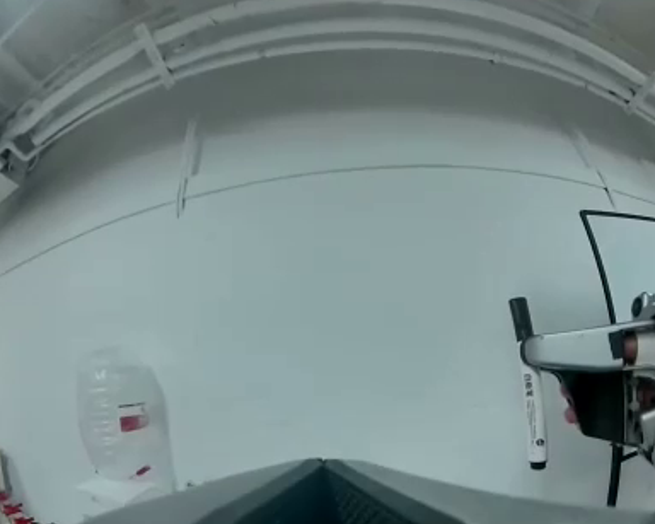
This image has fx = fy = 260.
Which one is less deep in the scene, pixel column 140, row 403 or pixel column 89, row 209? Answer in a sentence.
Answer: Pixel column 140, row 403 is closest.
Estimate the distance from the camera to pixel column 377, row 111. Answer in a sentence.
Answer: I'd say 1353 mm.
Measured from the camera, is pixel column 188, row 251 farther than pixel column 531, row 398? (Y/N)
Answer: Y
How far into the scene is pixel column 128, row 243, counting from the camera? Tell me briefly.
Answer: Roughly 1127 mm from the viewpoint.
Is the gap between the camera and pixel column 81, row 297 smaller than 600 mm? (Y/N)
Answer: N
